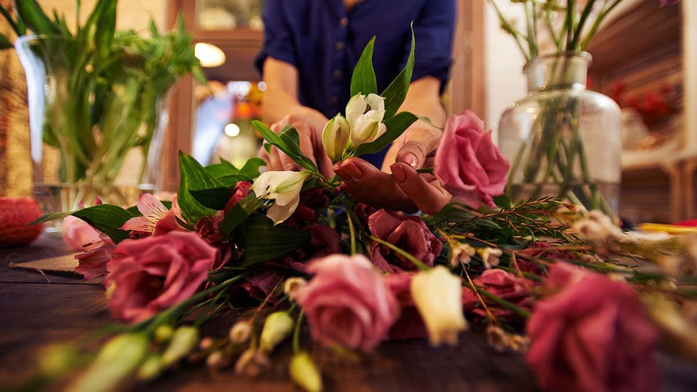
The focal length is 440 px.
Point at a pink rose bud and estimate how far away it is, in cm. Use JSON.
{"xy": [470, 161], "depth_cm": 28.1}
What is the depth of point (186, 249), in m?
0.261
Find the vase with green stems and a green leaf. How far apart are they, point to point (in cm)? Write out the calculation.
Vase with green stems: pixel (562, 137), depth ≈ 65.1 cm
Green leaf: pixel (97, 219), depth ≈ 33.3 cm
Difference in the image plane ≈ 52.3 cm
Depth difference = 65.1 - 33.3 = 31.8 cm
Distance = sqrt(difference in the image plane^2 + depth difference^2) = sqrt(52.3^2 + 31.8^2) = 61.2 cm
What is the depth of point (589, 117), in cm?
64.7
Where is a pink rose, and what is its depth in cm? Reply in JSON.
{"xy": [157, 273], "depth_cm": 25.1}
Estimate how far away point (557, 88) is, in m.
0.659
